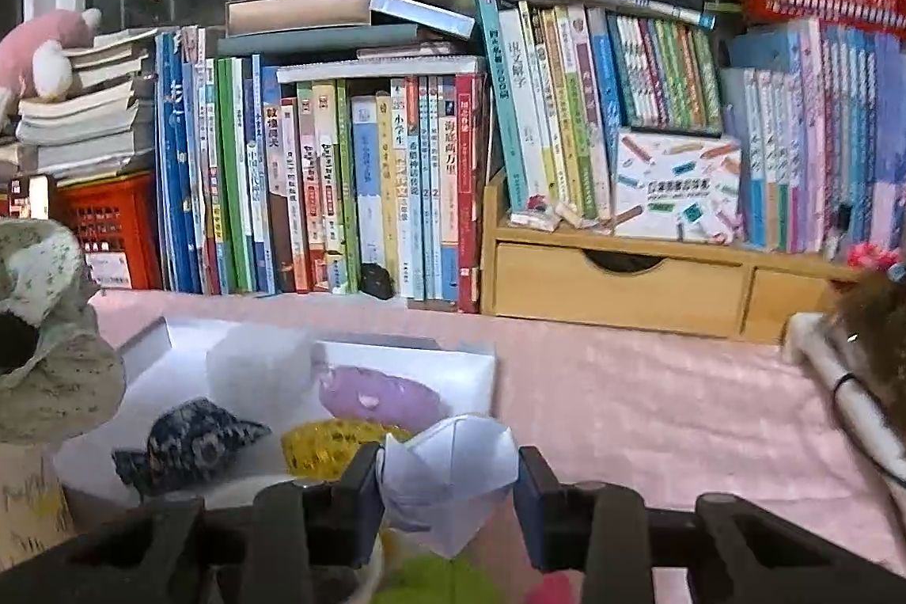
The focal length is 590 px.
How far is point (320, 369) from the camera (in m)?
0.461
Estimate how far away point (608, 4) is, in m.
0.494
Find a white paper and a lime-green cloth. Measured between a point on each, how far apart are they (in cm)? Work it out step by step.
White paper: at (444, 480), depth ~ 12.9 cm
Lime-green cloth: at (426, 587), depth ~ 21.5 cm
Difference in the image plane ~ 7.0 cm
Depth difference = 21.5 - 12.9 = 8.6 cm
Distance = sqrt(difference in the image plane**2 + depth difference**2) = sqrt(7.0**2 + 8.6**2) = 11.1 cm
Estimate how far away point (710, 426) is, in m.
0.396
